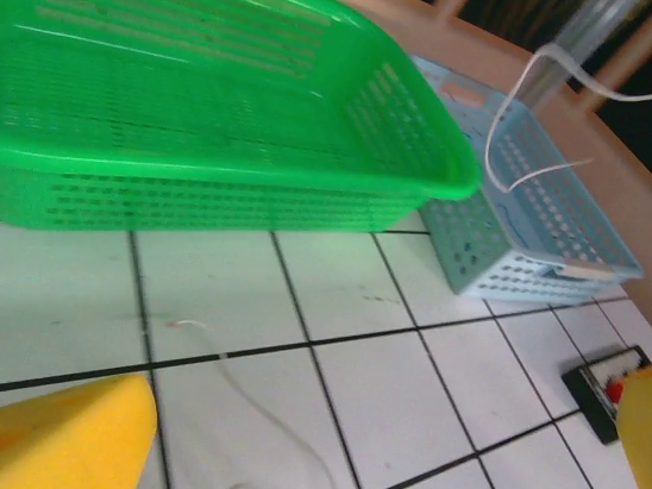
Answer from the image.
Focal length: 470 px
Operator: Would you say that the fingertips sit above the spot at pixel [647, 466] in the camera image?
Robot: Yes.
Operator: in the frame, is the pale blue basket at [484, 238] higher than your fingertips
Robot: Yes.
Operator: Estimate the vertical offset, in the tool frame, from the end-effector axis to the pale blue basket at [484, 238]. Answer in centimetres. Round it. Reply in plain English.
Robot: For the arm to point straight at the pale blue basket at [484, 238], its up/down shift in the gripper's frame is 11 cm down.
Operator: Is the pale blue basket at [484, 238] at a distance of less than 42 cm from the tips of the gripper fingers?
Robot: yes
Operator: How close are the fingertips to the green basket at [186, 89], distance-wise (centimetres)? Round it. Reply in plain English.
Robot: The straight-line distance between the gripper tips and the green basket at [186, 89] is 39 cm.
